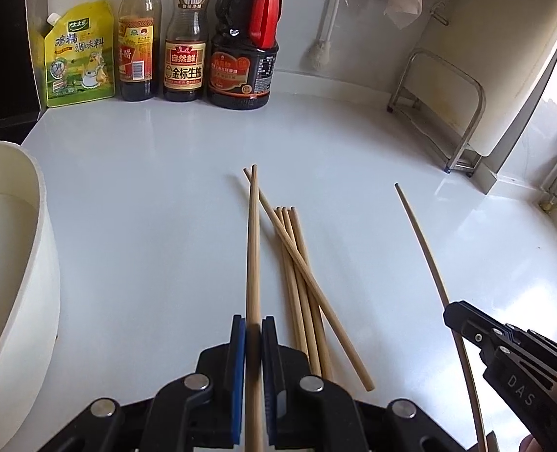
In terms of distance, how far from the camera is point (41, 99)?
1.121ft

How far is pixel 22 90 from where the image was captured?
0.995 ft

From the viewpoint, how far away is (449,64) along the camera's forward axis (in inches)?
16.17

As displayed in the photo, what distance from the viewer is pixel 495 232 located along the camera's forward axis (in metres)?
0.382

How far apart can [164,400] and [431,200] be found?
0.413 m

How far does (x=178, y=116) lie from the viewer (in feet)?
1.285

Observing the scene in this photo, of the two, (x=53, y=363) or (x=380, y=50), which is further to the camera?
(x=380, y=50)

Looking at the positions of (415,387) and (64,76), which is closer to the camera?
(415,387)

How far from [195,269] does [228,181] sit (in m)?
0.117

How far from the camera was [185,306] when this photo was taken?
0.204 metres

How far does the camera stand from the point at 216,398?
70 mm

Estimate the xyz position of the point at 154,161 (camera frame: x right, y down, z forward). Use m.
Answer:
(-0.137, -0.075, 0.312)

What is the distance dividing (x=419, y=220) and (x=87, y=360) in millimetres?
368

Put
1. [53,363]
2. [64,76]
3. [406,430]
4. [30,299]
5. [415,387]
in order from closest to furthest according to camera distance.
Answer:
[406,430] < [30,299] < [53,363] < [415,387] < [64,76]

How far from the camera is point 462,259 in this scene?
1.035ft

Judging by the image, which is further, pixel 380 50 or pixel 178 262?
pixel 380 50

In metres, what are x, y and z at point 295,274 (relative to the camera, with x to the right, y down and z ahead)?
(0.014, 0.040, 0.243)

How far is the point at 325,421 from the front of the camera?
58 millimetres

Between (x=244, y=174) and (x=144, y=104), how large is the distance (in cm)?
22.9

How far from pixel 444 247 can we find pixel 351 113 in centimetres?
31.9

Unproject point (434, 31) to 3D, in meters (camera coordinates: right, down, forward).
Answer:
(0.318, -0.392, 0.443)

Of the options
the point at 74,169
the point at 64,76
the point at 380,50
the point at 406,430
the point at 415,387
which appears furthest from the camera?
the point at 380,50

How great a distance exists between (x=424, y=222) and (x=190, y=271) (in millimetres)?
281
